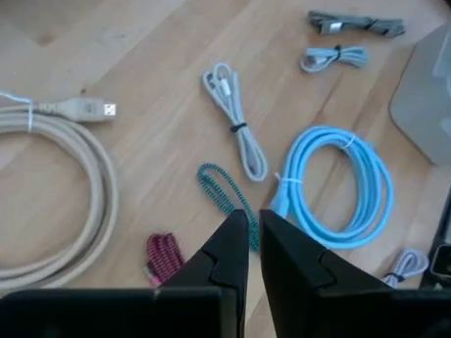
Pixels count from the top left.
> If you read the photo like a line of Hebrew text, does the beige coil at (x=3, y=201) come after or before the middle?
After
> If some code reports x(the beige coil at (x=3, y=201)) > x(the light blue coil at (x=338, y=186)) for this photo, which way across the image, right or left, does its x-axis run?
Left
